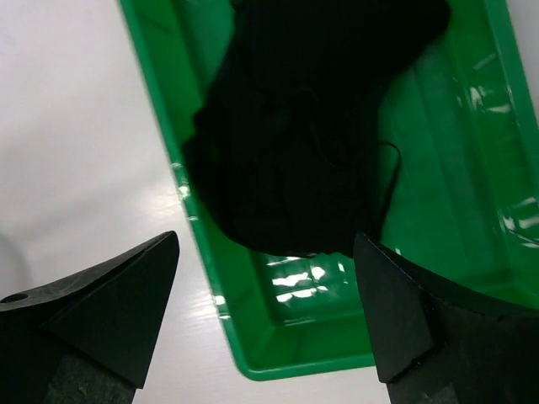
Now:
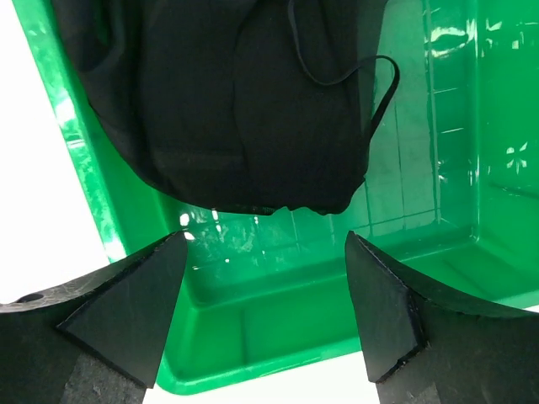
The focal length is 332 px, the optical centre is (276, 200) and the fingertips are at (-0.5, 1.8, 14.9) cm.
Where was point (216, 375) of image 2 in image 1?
[275, 369]
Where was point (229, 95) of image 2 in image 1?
[277, 182]
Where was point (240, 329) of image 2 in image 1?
[297, 340]
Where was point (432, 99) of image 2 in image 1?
[440, 167]
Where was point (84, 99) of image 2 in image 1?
[197, 195]
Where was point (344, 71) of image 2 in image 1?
[354, 156]
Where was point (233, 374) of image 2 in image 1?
[286, 369]
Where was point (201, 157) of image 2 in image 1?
[261, 220]
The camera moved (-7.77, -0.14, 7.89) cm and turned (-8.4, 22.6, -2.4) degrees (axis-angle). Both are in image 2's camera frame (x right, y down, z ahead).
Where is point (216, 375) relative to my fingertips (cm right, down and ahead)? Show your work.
In image 1: (275, 369)
Lens distortion: small
Corrected for the turn = (275, 369) rotated by (8.4, -22.6, 2.4) degrees = (134, 320)
Parallax in x = 134 − 216 = -82 px
Pixels from centre = 134 − 276 = -142 px
Depth = (focal length × move right − pixels from centre × move ahead) ÷ parallax = (332 × (-7.77) − (-142) × 7.89) ÷ (-82) = (-2579.64 − (-1120.38)) ÷ (-82) = -1459.26 ÷ (-82) = 17.8 cm
Right of the camera = (x − centre x) × depth ÷ focal length = (216 − 276) × 17.8 ÷ 332 = -3.2 cm
Down from the camera = (y − centre y) × depth ÷ focal length = (375 − 200) × 17.8 ÷ 332 = 9.4 cm
Offset = (right, down, depth) − fingertips = (-3.2, 9.4, 17.8) − (-0.5, 1.8, 14.9) = (-2.7, 7.6, 2.9) cm
Between the fingers? no
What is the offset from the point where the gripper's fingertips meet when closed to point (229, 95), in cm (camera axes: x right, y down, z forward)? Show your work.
In image 1: (277, 182)
Lens distortion: small
Corrected for the turn = (277, 182) rotated by (8.4, -22.6, 2.4) degrees = (139, 125)
Parallax in x = 139 − 229 = -90 px
Pixels from centre = 139 − 276 = -137 px
Depth = (focal length × move right − pixels from centre × move ahead) ÷ parallax = (332 × (-7.77) − (-137) × 7.89) ÷ (-90) = (-2579.64 − (-1080.93)) ÷ (-90) = -1498.71 ÷ (-90) = 16.7 cm
Right of the camera = (x − centre x) × depth ÷ focal length = (229 − 276) × 16.7 ÷ 332 = -2.4 cm
Down from the camera = (y − centre y) × depth ÷ focal length = (95 − 200) × 16.7 ÷ 332 = -5.3 cm
Offset = (right, down, depth) − fingertips = (-2.4, -5.3, 16.7) − (-0.5, 1.8, 14.9) = (-1.9, -7.1, 1.8) cm
Between the fingers? no
